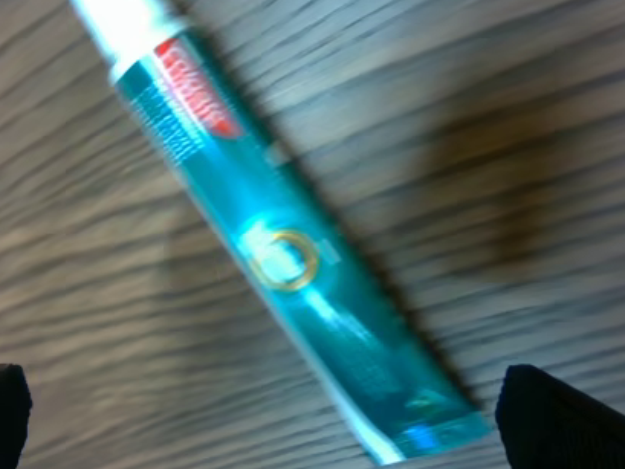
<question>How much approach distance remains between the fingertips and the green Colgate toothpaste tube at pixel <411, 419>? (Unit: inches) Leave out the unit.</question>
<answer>0.8</answer>
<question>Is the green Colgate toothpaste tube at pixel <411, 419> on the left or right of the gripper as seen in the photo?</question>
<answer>right</answer>
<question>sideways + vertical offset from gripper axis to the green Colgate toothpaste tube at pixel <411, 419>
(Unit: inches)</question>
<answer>1.6 right, then 1.1 down</answer>
